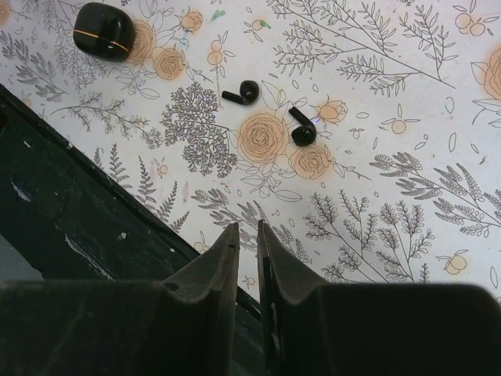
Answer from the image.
Q1. Hey, is the glossy black rounded charging case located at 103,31 within 10 centimetres of your fingertips right now?
Options: Yes | No
A1. No

Q2. I need the approach-axis distance from the fingertips to the tiny black earbud located at 303,135.
Options: 6.2 centimetres | 9.3 centimetres
A2. 9.3 centimetres

Q3. Determine if the tiny black earbud located at 303,135 is positioned left of the end effector.
Options: No | Yes
A3. No

